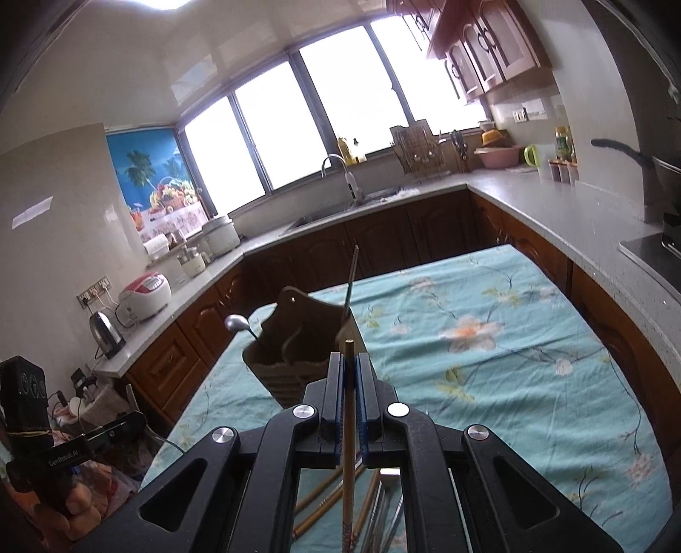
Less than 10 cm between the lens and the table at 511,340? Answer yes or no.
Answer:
No.
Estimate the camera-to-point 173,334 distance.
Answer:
About 101.3 cm.
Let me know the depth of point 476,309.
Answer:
About 43.3 cm.
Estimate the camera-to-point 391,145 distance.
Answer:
About 156.5 cm.
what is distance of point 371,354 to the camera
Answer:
About 43.6 cm.
